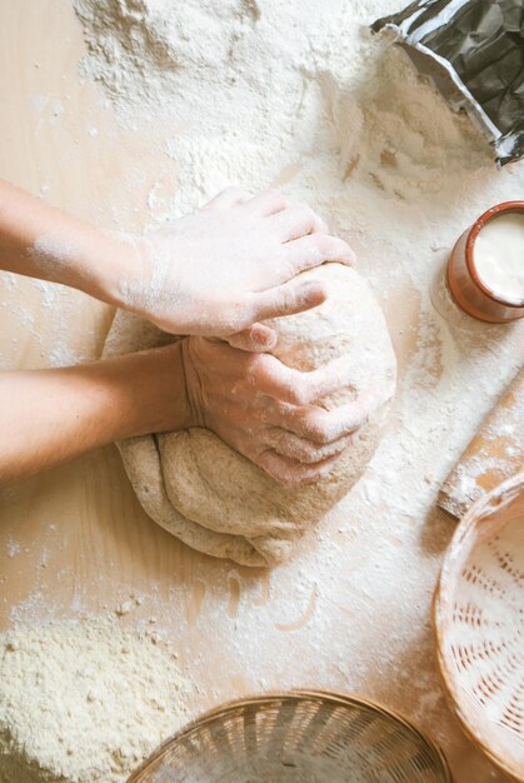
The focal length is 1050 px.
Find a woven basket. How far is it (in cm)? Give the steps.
Pixel: (298, 743)
Edge pixels: (130, 778), (430, 743)
Span in the image = sqrt((430 - 130)^2 + (778 - 743)^2) = 302 px
Real span: about 23.0 cm
Distance = focal length * real span / span in the image = 1050 * 23.0 / 302 = 80.0 cm
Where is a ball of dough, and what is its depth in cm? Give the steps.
Pixel: (228, 477)
Edge pixels: (175, 534), (378, 304)
Span in the image = sqrt((378 - 175)^2 + (534 - 304)^2) = 307 px
Real span: about 24.0 cm
Distance = focal length * real span / span in the image = 1050 * 24.0 / 307 = 82.1 cm
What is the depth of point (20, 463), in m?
0.781
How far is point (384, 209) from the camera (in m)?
0.901
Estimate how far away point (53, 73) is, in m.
0.908
